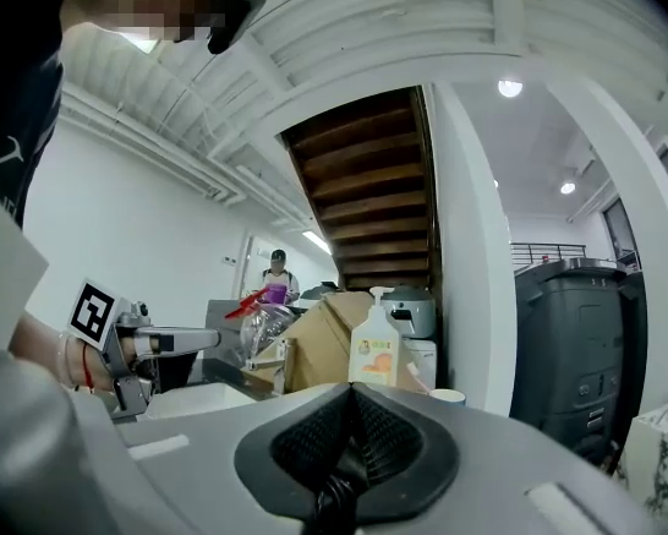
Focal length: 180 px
Compute the depth of the spot at pixel <193, 304> in camera coordinates.
A. 0.5 meters B. 0.2 meters C. 1.0 meters D. 2.0 meters
Answer: D
How much more depth does the spot at pixel <215, 213> have than the spot at pixel <245, 377>?
A. 8.2 meters B. 3.8 meters C. 1.8 meters
Answer: C
camera to the spot at pixel <252, 212> distance pls
A. 2.8 meters B. 1.7 meters
Answer: A
Estimate the distance from the camera to the spot at pixel <282, 132>.
A. 1.1 meters B. 1.6 meters
Answer: B
Am I right that the spot at pixel <406, 213> is closer to the camera than the spot at pixel <476, 285>, or not?
A. No B. Yes
Answer: A
How far is it from the spot at pixel <282, 132> over to the spot at pixel <193, 304>?
A. 3.9 meters B. 2.2 meters
Answer: B
